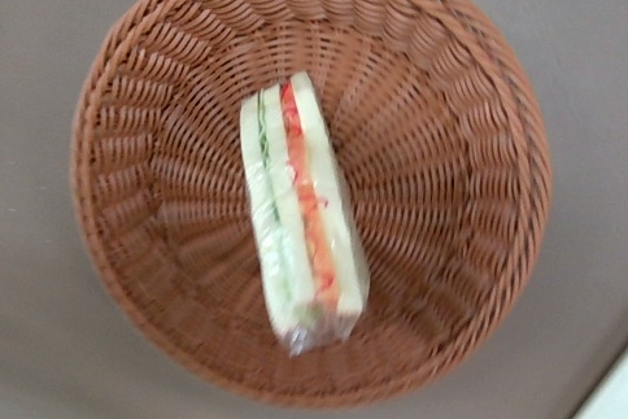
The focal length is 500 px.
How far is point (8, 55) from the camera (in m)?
0.35
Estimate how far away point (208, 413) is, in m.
0.45
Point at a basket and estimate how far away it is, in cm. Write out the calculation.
Pixel: (448, 122)
Endpoints: (73, 186), (549, 186)
Size in pixels = 549 - 73 = 476 px
Physical size: about 28.9 cm
Depth = focal length * physical size / size in pixels = 500 * 28.9 / 476 = 30.4 cm
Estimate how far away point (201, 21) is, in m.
0.29
